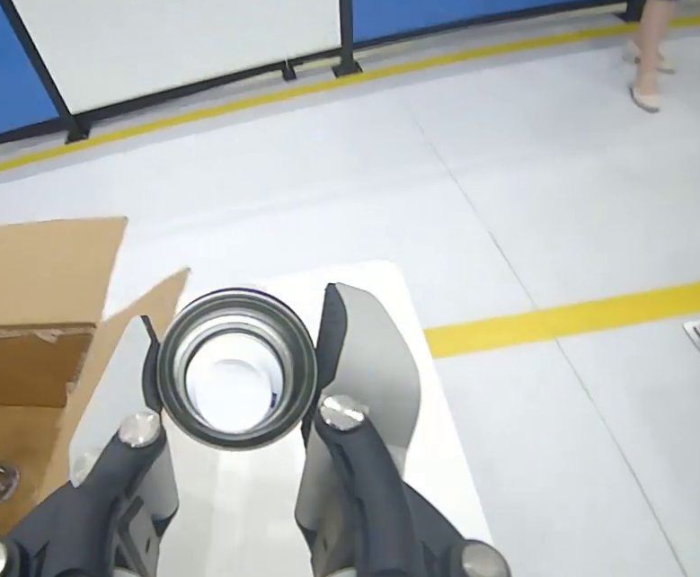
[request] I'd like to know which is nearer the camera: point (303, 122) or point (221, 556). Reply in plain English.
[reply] Should be point (221, 556).
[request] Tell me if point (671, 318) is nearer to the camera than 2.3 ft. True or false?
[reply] False.
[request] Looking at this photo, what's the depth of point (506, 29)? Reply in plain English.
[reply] Around 8.0 ft.
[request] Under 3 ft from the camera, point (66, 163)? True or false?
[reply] False.
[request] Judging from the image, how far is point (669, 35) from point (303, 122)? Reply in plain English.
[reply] It's about 5.9 ft.
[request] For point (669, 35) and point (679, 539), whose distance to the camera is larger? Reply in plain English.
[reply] It would be point (669, 35).
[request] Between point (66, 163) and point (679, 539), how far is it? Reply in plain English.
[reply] I'd say 8.3 ft.
